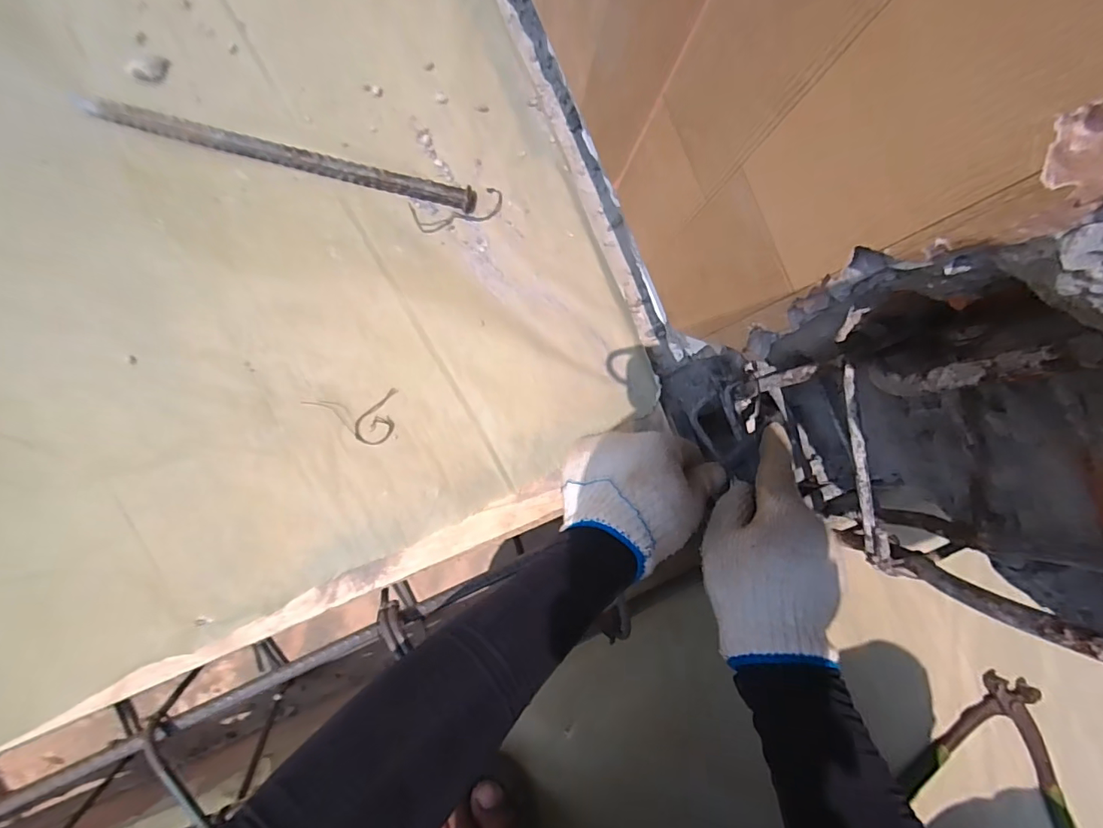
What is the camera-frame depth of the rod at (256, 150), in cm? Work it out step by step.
Opposite edges: (83, 106), (477, 203)
Physical size across the view: about 35.4 cm
Apparent size = sqrt((477 - 83)^2 + (203 - 106)^2) = 406 px
Focal length: about 500 px
Distance = focal length * physical size / apparent size = 500 * 35.4 / 406 = 43.6 cm
